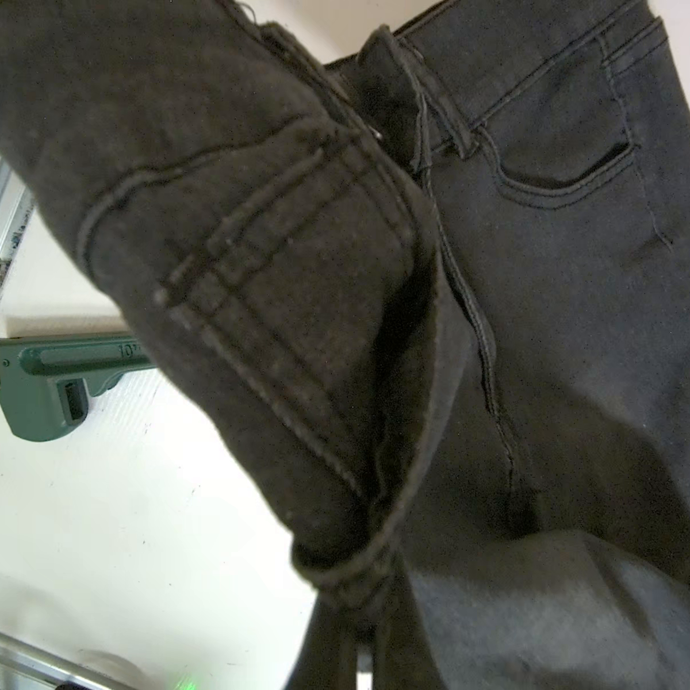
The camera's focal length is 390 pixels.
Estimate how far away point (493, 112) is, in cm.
20.0
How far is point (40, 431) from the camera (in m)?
0.235
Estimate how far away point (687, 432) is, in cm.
25.6
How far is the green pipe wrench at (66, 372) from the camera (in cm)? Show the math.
Real size ≈ 5.5 cm
Edge pixels: (65, 338), (70, 432)
Size in the image = √((70 - 65)² + (432 - 338)²) = 94 px
Depth = focal length × real size / size in the image = 390 × 5.5 / 94 = 22.8 cm
